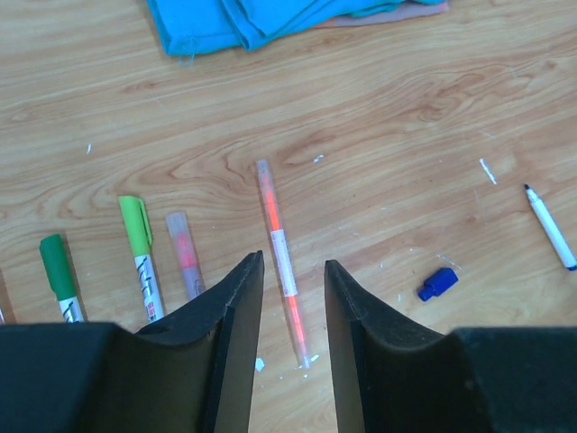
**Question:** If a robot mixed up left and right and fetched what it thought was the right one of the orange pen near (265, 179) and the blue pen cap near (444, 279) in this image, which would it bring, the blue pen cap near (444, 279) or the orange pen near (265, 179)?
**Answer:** The orange pen

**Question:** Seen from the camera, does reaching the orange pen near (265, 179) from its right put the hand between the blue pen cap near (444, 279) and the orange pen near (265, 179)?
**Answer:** Yes

